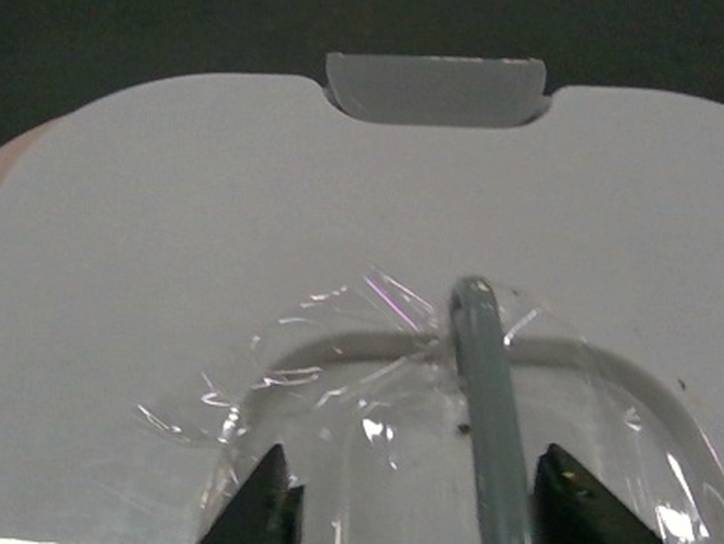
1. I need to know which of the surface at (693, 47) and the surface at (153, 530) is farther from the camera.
The surface at (693, 47).
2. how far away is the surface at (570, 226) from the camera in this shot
Approximately 6.9 inches.
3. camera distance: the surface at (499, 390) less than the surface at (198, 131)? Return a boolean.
True
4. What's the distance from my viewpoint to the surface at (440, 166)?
Approximately 7.4 inches.
